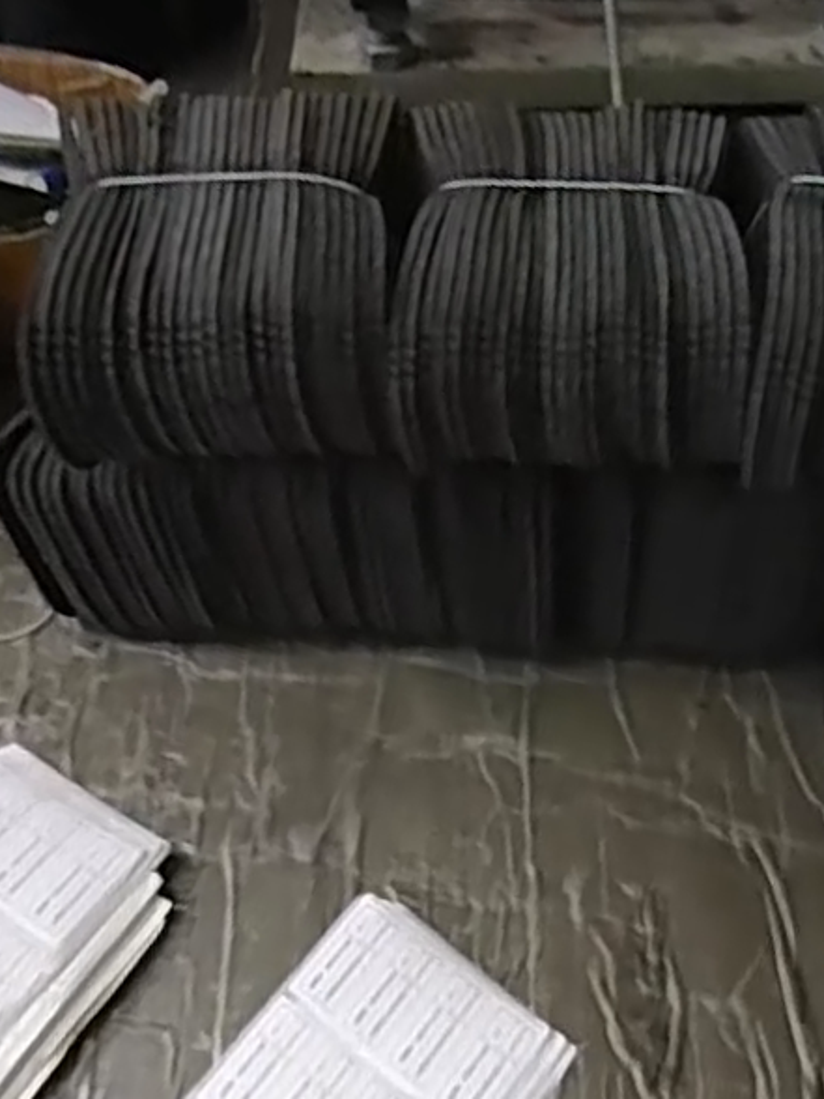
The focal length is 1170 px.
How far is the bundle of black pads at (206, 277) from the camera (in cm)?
40.8
